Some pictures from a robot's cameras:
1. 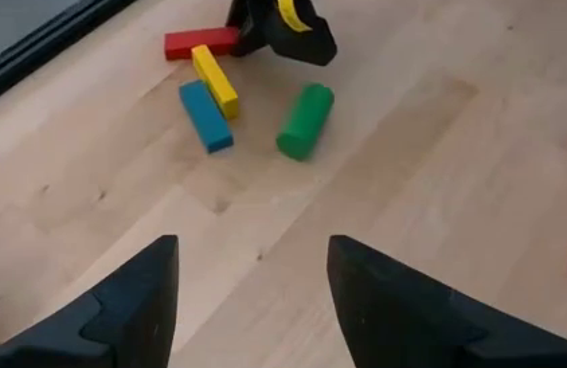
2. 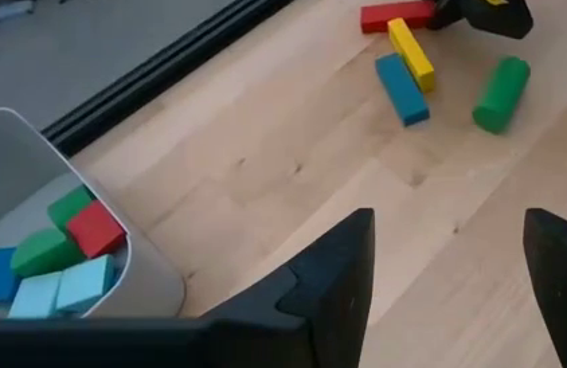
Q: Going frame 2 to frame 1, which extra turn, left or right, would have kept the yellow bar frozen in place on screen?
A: left
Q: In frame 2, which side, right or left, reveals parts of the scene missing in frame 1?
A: left
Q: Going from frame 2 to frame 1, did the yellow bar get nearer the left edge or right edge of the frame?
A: left edge
